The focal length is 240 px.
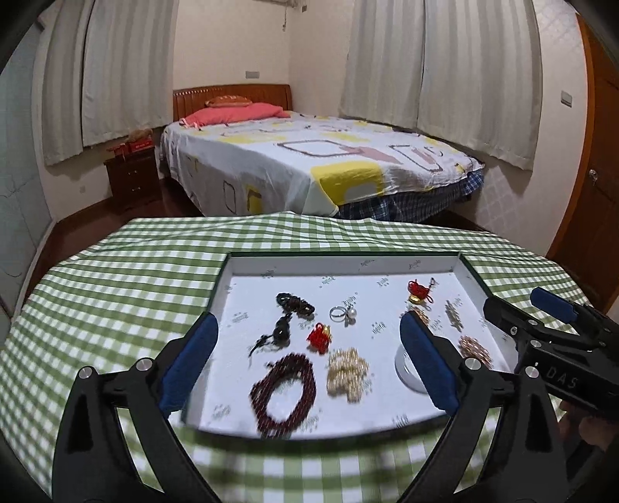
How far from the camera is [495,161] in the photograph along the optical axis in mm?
1161

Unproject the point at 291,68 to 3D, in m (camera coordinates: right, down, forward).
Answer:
(-0.217, -2.174, 2.249)

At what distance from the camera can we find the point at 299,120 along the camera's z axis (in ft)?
5.75

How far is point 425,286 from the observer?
298 millimetres

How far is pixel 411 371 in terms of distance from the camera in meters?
0.20

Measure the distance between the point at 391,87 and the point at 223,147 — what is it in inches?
58.05

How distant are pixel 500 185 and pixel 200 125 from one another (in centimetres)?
225.5

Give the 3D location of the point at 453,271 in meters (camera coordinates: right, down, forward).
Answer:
(0.223, 0.033, 0.320)

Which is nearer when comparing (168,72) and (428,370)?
(428,370)

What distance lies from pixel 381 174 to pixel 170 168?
1.66m

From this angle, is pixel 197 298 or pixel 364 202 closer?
pixel 197 298

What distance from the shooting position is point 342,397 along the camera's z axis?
178 mm

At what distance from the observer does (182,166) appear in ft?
4.22

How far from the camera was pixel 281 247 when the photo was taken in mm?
353

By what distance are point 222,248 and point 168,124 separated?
6.962 ft

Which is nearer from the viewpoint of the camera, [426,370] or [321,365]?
[426,370]

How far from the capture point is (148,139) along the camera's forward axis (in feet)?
4.88

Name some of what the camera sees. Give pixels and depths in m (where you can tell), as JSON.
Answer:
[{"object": "shallow white tray", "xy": [248, 267], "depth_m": 0.299}, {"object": "ring", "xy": [341, 312]}, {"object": "dark red bead bracelet", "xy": [284, 391]}, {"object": "pearl strand", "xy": [348, 372]}]
